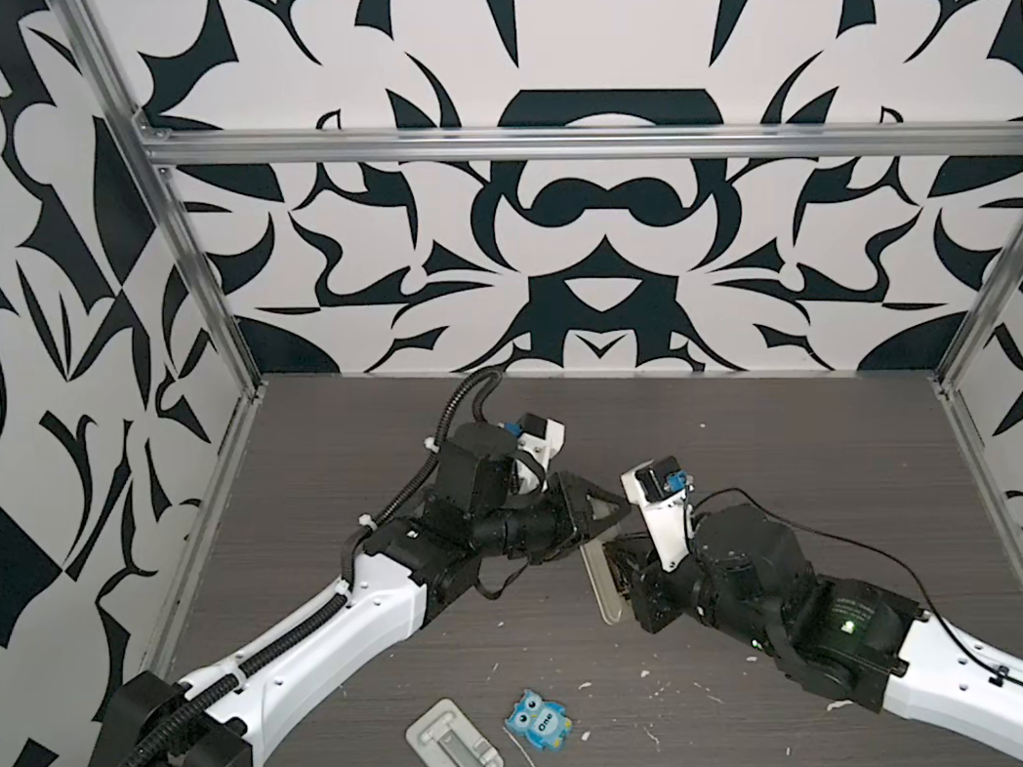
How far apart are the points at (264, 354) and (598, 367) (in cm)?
56.5
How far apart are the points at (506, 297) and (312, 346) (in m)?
0.343
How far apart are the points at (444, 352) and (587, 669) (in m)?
0.587
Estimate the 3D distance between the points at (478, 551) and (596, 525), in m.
0.139
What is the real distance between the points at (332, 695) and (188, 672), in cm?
10.2
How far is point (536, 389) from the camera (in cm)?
124.6
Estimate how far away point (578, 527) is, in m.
0.682
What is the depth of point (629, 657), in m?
0.922
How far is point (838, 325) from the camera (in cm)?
120.7
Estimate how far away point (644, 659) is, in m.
0.918
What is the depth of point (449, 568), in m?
0.601
